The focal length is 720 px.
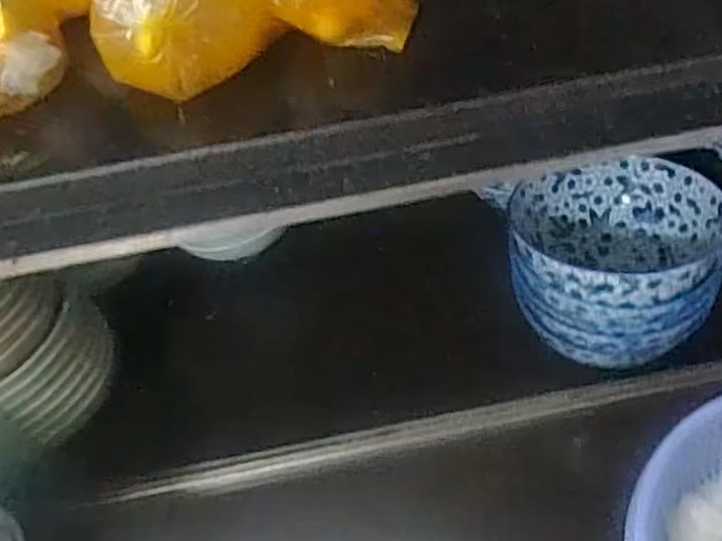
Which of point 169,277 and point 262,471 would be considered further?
point 169,277

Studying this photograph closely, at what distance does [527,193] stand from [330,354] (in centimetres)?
35.5

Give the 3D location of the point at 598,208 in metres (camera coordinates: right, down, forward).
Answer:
(0.249, -0.065, 0.728)

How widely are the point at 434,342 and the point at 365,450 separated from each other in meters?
0.24

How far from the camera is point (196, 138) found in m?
0.50

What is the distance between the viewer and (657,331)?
619 mm

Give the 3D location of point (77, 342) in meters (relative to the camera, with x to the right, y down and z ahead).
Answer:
(-0.273, 0.071, 0.742)

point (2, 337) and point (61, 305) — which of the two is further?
point (61, 305)

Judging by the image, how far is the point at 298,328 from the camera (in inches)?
36.11

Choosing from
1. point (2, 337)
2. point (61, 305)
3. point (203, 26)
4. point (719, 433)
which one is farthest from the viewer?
point (61, 305)

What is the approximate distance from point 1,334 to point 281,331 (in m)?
0.33

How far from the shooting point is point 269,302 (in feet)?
2.96

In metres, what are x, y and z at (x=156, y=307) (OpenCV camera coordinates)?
(-0.223, 0.041, 0.833)

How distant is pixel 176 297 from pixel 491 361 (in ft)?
1.40

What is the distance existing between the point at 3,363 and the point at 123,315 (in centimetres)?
16.6

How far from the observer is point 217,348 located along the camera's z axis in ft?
2.85

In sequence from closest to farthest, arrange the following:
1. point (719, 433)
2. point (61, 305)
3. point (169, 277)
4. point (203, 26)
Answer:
point (203, 26), point (719, 433), point (61, 305), point (169, 277)

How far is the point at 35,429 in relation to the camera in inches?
27.52

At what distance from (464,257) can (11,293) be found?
0.55m

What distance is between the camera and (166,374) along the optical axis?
2.711 feet

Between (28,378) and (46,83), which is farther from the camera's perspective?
(28,378)

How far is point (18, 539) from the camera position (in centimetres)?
66.2

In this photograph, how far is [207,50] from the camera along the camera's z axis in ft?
1.48
